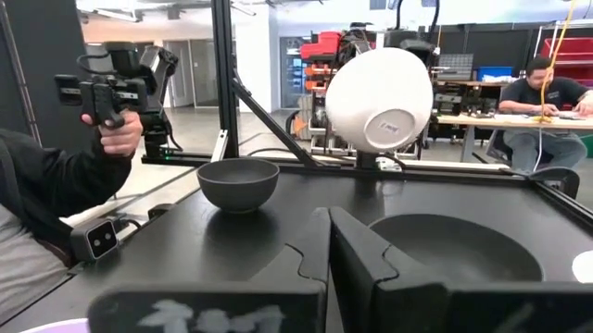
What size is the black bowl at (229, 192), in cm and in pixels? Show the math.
True size ~ 12.5 cm
Edges: (200, 185), (275, 185)
Size in the image = 275 - 200 = 75 px
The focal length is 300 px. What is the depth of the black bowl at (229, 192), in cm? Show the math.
Depth = focal length * true size / size in the image = 300 * 12.5 / 75 = 50.0 cm
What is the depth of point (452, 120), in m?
2.022
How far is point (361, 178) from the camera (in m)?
0.702
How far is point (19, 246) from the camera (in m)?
0.398
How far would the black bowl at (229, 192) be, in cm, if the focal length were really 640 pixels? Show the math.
Depth = focal length * true size / size in the image = 640 * 12.5 / 75 = 106.7 cm
